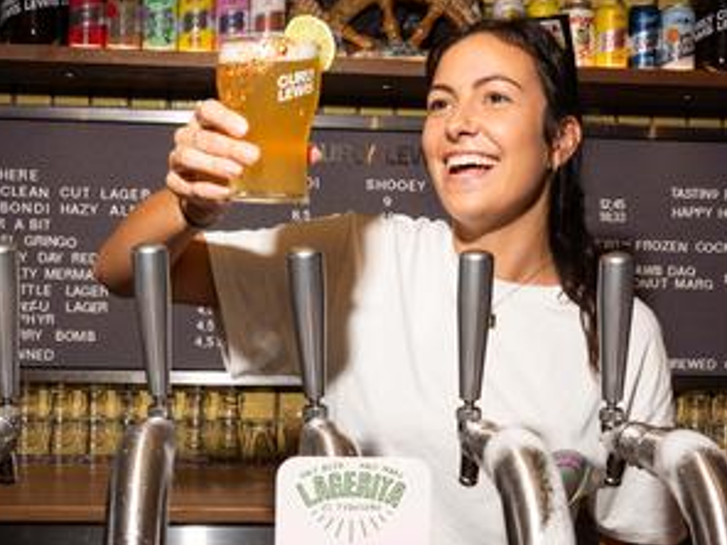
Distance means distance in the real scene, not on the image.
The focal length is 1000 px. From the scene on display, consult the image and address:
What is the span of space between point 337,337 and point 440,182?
9.1 inches

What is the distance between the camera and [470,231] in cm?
126

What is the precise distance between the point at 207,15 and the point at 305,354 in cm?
161

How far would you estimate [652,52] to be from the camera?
2157 millimetres

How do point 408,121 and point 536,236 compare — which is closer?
point 536,236

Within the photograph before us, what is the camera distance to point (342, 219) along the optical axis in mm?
1338

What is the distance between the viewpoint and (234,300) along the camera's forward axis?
1.22m

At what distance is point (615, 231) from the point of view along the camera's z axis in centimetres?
239

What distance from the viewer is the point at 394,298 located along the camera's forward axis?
4.13 feet

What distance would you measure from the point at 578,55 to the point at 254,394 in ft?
3.46

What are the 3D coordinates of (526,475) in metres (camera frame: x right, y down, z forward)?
(0.08, 0.10, 0.51)

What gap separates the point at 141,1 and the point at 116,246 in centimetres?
117

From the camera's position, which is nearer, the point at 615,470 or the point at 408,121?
the point at 615,470

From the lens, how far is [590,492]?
1188 millimetres

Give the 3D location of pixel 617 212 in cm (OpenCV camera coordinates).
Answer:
(60, -14, 238)

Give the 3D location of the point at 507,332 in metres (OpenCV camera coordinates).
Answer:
(0.18, 0.07, 1.25)

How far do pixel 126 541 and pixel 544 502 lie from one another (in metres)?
0.20

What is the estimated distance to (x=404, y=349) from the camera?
1.22 metres

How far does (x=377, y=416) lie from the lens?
1186mm

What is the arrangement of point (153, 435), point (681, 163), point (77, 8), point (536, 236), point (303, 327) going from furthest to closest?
1. point (681, 163)
2. point (77, 8)
3. point (536, 236)
4. point (303, 327)
5. point (153, 435)

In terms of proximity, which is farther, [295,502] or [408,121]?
[408,121]

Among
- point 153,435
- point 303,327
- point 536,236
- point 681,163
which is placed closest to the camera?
point 153,435

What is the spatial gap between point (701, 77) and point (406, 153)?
652mm
